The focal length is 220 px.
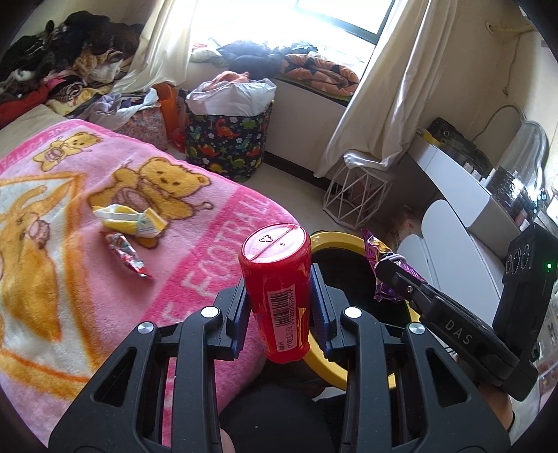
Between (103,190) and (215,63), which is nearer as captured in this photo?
(103,190)

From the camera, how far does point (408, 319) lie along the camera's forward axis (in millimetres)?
304

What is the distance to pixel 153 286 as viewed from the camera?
219 millimetres

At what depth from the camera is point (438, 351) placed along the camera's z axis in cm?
4.7

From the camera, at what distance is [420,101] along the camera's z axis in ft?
2.94

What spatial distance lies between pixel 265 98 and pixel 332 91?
1.537 ft

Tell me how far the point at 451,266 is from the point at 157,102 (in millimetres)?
1760

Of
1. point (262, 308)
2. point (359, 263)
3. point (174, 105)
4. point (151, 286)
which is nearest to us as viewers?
point (262, 308)

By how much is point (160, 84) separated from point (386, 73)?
1486 mm

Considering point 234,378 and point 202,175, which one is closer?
point 234,378

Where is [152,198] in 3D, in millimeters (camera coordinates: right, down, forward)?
(-212, -39, 317)

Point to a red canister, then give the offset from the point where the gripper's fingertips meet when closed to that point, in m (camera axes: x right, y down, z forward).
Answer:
(277,293), offset (0.000, -0.004, -0.042)

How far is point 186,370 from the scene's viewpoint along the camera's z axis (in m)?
0.05

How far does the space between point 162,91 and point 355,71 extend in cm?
135.7

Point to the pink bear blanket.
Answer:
(52, 278)

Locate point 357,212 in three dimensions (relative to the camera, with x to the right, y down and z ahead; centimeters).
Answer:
(52.9, -6.0, 136.5)

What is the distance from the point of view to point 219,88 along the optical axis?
0.93m

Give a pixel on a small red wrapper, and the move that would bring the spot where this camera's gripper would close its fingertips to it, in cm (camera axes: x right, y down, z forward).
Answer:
[125, 254], offset (-18.9, 0.6, 8.5)

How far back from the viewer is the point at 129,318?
0.17m

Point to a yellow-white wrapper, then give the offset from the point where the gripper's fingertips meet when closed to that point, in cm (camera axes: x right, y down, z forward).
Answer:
(129, 221), offset (-20.5, -3.5, 11.5)

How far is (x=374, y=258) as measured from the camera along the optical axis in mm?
184
